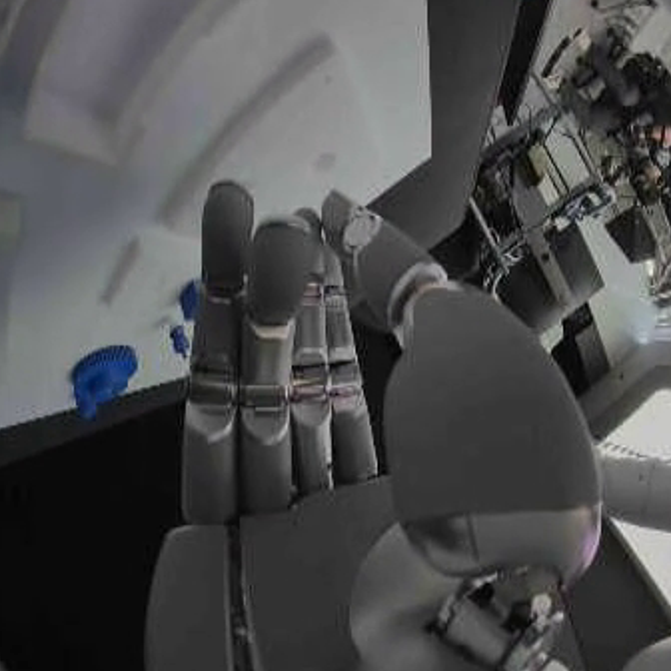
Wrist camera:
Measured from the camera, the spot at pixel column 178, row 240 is 14.5 cm away.
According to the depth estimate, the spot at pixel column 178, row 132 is 9.1 cm from the camera.
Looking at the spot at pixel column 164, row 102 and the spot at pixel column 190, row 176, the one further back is the spot at pixel column 190, row 176.
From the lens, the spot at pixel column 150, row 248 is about 13.4 cm away.
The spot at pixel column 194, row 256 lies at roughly 16.7 cm from the camera.
